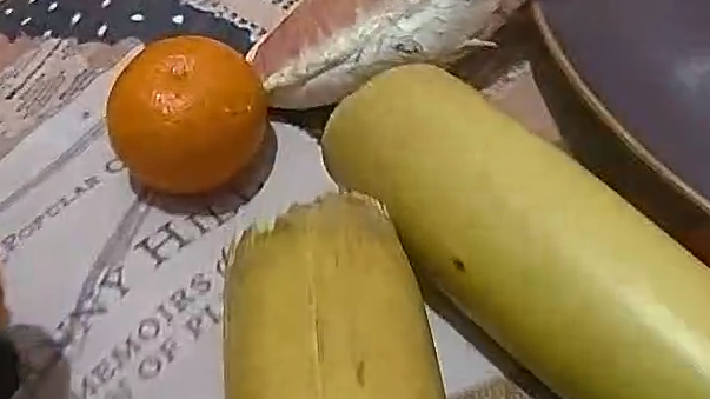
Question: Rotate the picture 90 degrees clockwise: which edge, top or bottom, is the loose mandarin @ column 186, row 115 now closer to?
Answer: Top.

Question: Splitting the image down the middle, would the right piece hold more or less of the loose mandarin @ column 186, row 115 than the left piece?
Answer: Less.

